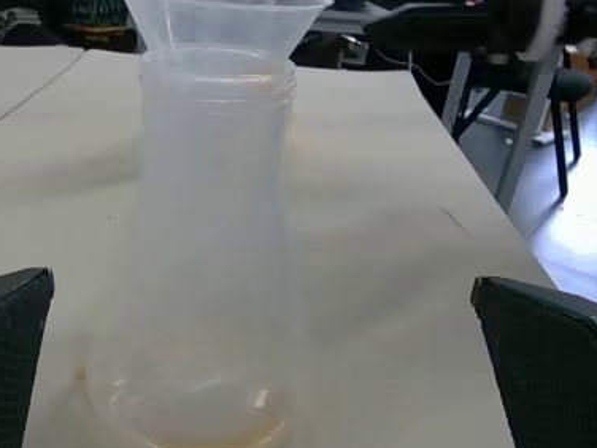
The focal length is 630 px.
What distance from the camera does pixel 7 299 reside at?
0.250ft

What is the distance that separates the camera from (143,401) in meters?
0.231

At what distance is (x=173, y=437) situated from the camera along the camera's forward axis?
0.218 meters

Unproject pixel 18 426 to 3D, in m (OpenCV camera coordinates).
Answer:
(-0.037, 0.027, 0.079)

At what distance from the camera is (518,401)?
3.56 inches

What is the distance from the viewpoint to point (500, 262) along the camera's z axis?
393 millimetres

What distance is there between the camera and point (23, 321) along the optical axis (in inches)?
3.23

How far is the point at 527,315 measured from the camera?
90 mm

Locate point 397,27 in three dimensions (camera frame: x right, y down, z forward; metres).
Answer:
(0.056, -0.114, 0.379)

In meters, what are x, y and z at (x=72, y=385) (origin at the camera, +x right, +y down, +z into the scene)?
(-0.087, 0.062, 0.231)

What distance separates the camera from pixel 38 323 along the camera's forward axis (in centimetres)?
9.0

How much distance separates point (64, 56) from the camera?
28.99 inches
